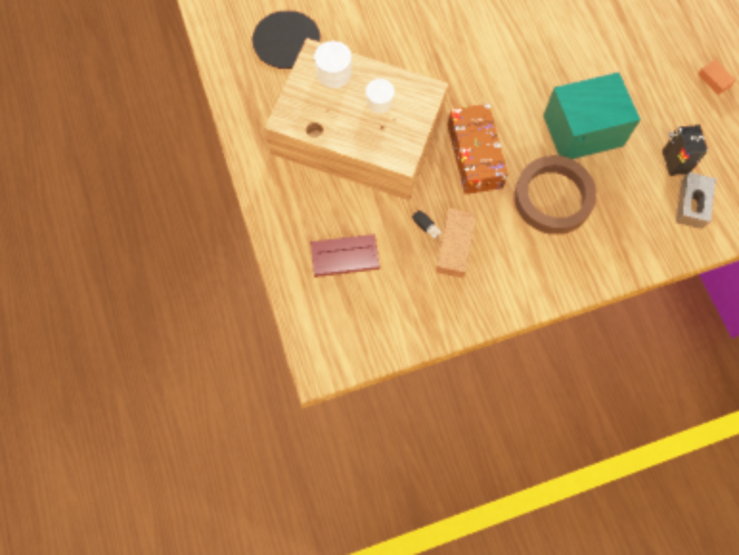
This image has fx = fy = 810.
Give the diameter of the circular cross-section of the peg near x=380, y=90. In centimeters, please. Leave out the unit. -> 3
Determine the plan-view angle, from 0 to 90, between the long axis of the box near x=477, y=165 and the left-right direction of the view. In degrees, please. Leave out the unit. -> 80
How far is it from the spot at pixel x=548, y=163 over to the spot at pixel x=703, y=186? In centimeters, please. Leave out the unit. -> 20
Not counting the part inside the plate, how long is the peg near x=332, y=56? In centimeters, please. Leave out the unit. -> 4
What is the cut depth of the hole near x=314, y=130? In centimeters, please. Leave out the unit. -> 2
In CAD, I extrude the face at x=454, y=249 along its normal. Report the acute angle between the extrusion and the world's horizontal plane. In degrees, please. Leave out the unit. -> 90
